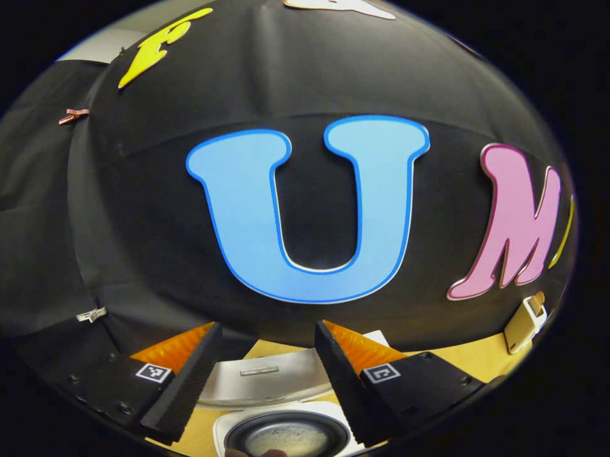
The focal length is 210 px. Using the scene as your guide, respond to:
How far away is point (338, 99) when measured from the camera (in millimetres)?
210

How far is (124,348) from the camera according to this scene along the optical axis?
34.9 cm

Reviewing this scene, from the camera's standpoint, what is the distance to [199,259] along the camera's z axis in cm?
35.4

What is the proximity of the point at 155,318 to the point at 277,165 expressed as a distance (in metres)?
0.634

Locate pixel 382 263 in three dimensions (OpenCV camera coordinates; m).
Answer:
(0.120, 0.059, 0.290)

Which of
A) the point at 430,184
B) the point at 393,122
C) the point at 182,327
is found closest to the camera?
the point at 393,122

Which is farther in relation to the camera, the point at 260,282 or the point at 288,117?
the point at 260,282

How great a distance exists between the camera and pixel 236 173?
0.268m

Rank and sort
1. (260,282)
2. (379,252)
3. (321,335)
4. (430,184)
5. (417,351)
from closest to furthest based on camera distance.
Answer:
(321,335)
(430,184)
(379,252)
(260,282)
(417,351)

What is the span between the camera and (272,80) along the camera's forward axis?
0.691ft

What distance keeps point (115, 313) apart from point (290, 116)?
744 millimetres

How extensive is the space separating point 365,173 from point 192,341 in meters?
0.262

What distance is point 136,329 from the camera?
0.405 metres

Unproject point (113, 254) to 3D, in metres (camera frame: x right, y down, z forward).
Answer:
(-0.540, 0.083, 0.382)

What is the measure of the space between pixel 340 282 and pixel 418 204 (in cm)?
17.8

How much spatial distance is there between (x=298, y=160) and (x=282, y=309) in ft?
1.025

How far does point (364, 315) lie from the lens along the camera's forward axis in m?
0.348

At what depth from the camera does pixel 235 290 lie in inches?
14.67

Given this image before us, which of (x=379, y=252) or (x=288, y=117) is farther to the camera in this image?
(x=379, y=252)

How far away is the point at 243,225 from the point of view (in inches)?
11.84

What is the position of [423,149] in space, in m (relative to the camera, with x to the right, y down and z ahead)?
(0.159, -0.115, 0.214)

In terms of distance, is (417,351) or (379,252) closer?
(379,252)

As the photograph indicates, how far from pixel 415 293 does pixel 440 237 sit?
0.121 meters
